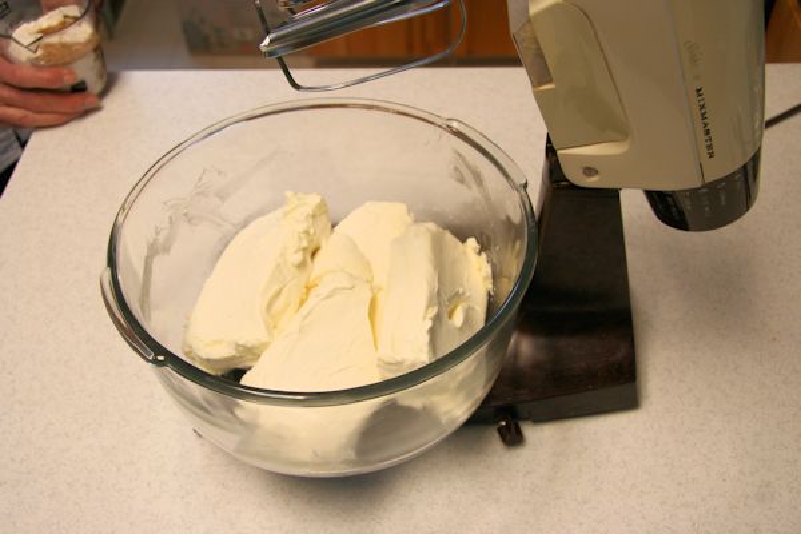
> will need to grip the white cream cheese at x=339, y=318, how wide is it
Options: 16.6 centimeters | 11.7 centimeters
16.6 centimeters
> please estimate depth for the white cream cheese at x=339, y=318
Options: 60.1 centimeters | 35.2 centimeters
60.1 centimeters
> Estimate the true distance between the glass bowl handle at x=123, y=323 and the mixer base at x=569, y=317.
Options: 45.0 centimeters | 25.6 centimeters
25.6 centimeters
